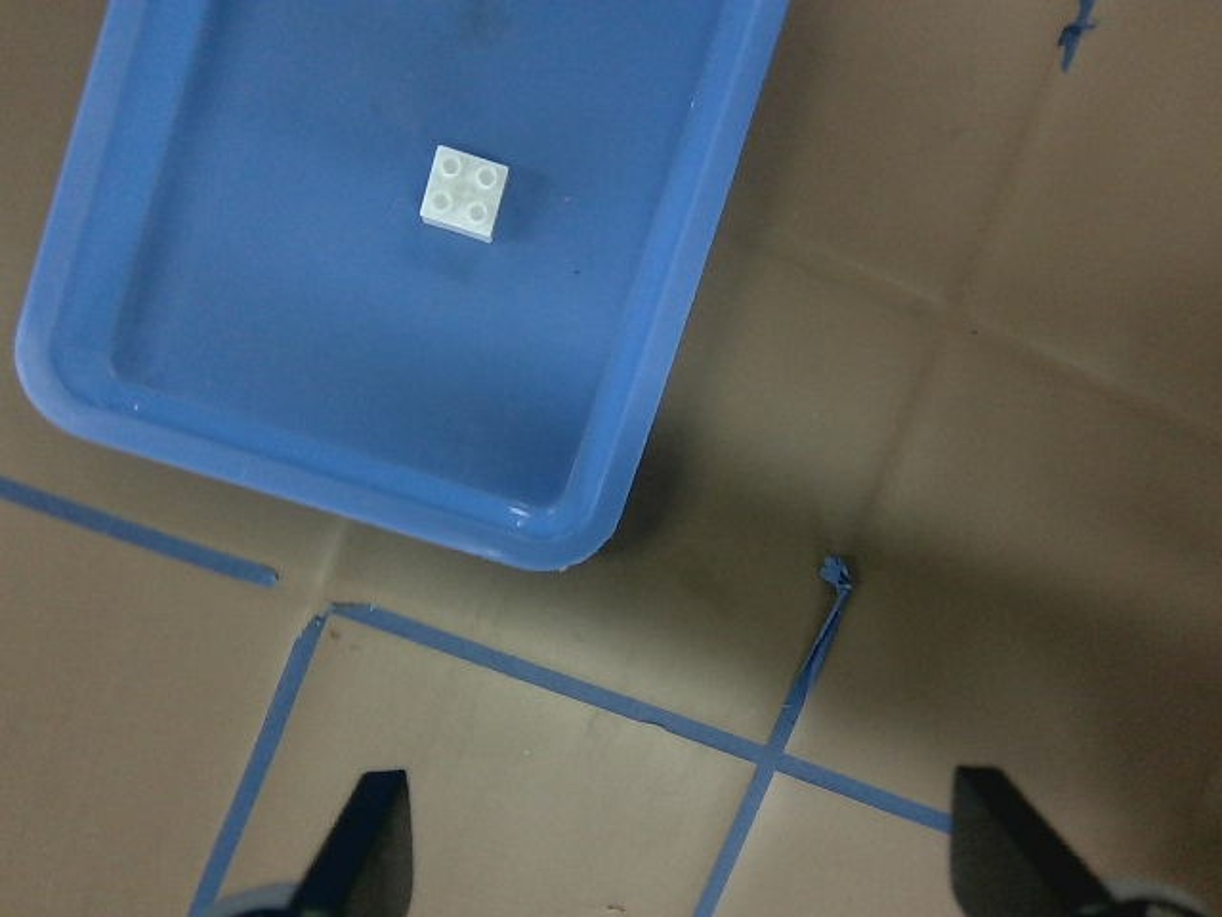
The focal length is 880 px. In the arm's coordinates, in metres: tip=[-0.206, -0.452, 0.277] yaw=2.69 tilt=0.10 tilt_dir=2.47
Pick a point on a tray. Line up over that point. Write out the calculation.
Tray: pixel (421, 344)
Where the gripper would land: (592, 518)
Offset right in the image: about -0.079 m
Offset up in the image: about 0.080 m
Image right, in the arm's axes = (cos(yaw), sin(yaw)) = (cos(2.69), sin(2.69)) = (-0.900, 0.436)
Image up, in the arm's axes = (-sin(yaw), cos(yaw)) = (-0.436, -0.900)
Move = offset right * image right + offset up * image up = -0.079 * (-0.900, 0.436) + 0.080 * (-0.436, -0.900) = (0.036, -0.106) m
Target = tip + move = (-0.206, -0.452) + (0.036, -0.106) = (-0.170, -0.558) m
Length of the move = sqrt(0.036^2 + (-0.106)^2) = 0.112 m
Lined up to begin with (within 0.02 m)? 0.112 >= 0.02, so no
